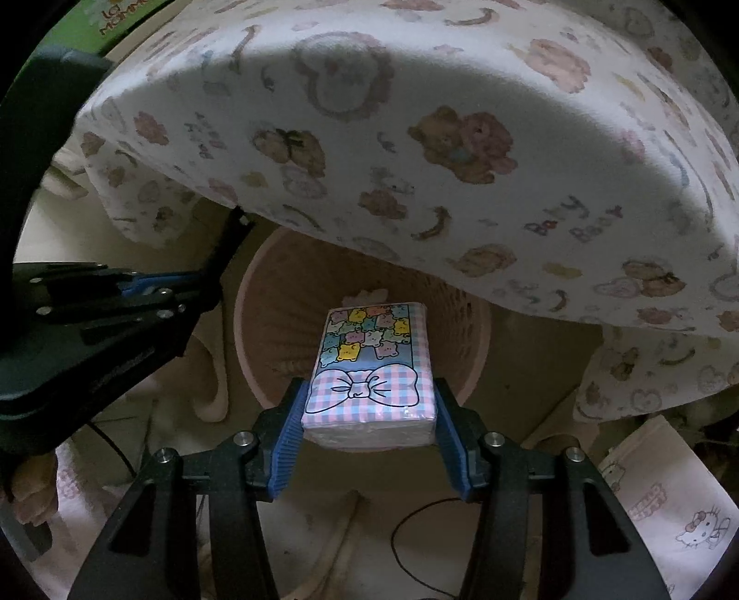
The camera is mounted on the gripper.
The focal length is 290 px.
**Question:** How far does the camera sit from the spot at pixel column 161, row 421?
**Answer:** The range from the camera to the spot at pixel column 161, row 421 is 48.0 cm.

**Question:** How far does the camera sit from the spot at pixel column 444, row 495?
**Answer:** The range from the camera to the spot at pixel column 444, row 495 is 40.7 cm.

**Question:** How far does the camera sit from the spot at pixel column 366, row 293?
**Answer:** The range from the camera to the spot at pixel column 366, row 293 is 45.9 cm.

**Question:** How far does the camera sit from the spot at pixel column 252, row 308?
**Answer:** The range from the camera to the spot at pixel column 252, row 308 is 27.7 cm.

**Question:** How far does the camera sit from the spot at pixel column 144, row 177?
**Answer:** The range from the camera to the spot at pixel column 144, row 177 is 23.2 cm.

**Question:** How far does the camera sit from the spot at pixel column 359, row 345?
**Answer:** The range from the camera to the spot at pixel column 359, row 345 is 12.4 cm.

